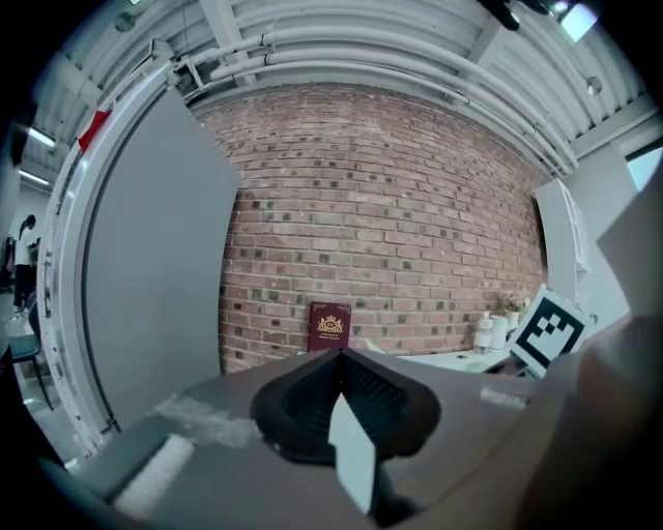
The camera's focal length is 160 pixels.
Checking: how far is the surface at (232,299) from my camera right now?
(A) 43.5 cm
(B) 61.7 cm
B

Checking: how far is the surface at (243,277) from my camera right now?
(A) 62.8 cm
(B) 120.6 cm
A

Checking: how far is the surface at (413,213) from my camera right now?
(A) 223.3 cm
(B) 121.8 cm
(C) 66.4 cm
C

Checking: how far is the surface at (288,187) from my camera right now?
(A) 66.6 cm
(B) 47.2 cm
A

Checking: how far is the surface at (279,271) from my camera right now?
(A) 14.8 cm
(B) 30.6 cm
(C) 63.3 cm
C

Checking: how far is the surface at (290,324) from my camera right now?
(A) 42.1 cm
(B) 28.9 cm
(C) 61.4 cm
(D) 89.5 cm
C

